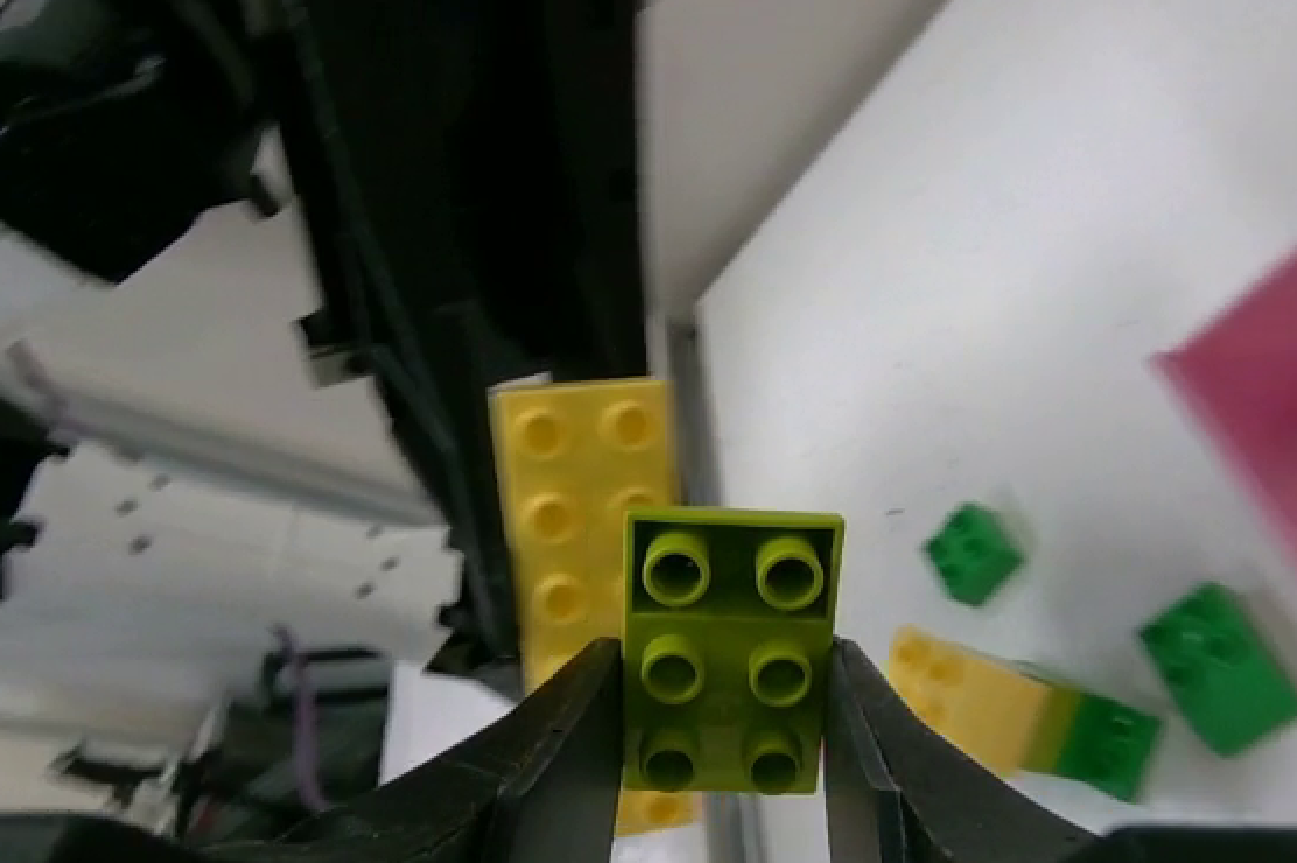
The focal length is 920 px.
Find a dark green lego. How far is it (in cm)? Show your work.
Location: (1235, 693)
Opposite edges: (1173, 604), (1265, 736)
Size in the image = sqrt((1265 - 1173)**2 + (736 - 604)**2) = 161 px
Actual size ~ 4.9 cm
Depth = focal length * actual size / size in the image = 920 * 4.9 / 161 = 28.0 cm
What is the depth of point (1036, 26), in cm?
47.1
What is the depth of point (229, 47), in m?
0.226
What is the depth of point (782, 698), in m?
0.137
